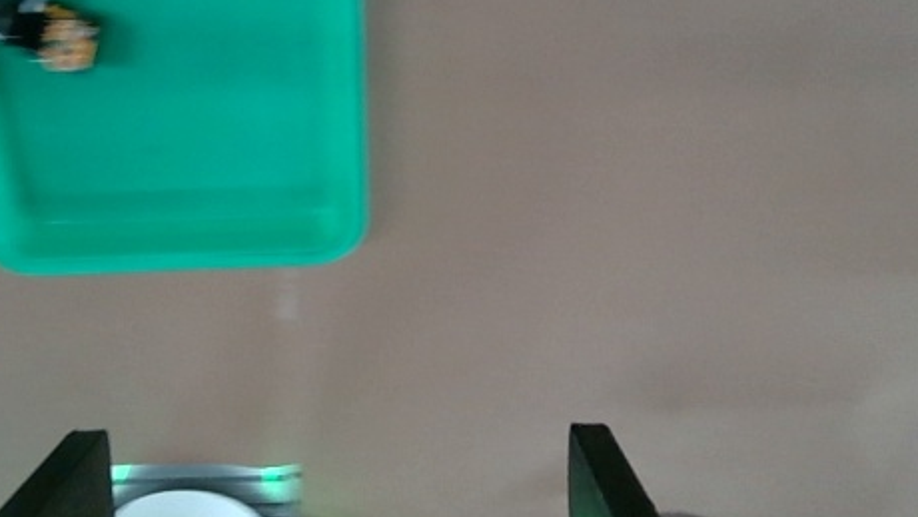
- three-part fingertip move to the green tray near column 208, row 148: 11.7 centimeters to the left / 3.0 centimeters up / 37.0 centimeters forward.
